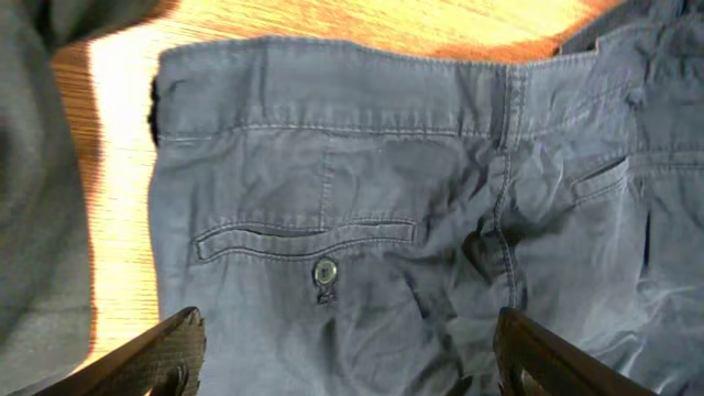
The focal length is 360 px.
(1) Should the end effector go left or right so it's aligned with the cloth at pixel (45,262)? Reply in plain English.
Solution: Left, as far as I can tell.
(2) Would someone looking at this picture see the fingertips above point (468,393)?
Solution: Yes.
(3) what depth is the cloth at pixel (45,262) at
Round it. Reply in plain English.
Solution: Close to 16 cm.
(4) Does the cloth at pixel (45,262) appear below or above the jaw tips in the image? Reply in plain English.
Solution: In the image, the cloth at pixel (45,262) is above the jaw tips.
